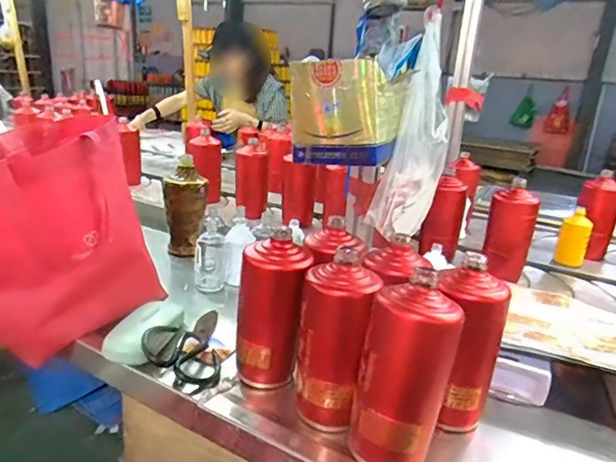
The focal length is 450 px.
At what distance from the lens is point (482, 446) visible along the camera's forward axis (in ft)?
1.610

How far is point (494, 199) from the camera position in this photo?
83.6cm

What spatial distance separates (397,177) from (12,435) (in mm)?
1530

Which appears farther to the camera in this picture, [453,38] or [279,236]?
[453,38]

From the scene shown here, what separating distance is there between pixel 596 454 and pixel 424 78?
0.513 m

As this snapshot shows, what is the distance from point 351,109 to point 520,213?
0.421 m

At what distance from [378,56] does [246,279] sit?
38.9 cm

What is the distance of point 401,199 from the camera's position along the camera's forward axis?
68.6cm

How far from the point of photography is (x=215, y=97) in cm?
226.5

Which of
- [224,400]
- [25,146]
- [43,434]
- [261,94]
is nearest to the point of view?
[224,400]

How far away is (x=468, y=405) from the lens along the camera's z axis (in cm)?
49.0

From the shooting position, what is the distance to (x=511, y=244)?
2.851 ft

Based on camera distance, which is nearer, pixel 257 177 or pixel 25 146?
pixel 25 146

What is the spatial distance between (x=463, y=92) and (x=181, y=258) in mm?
916

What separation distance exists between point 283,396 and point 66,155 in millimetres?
387

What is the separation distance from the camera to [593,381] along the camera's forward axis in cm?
61.2

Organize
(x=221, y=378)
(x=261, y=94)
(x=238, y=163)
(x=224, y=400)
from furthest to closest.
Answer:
(x=261, y=94) → (x=238, y=163) → (x=221, y=378) → (x=224, y=400)

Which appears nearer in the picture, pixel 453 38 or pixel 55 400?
pixel 453 38

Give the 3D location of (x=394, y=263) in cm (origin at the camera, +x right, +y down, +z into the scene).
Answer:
(10.1, 3.8, 52.8)

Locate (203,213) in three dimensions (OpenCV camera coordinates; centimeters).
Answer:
(-21.0, -3.6, 90.4)

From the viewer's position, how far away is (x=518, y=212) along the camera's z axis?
0.824 meters

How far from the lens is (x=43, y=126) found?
0.683 metres

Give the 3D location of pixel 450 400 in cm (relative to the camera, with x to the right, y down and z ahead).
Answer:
(15.5, 18.4, 49.1)
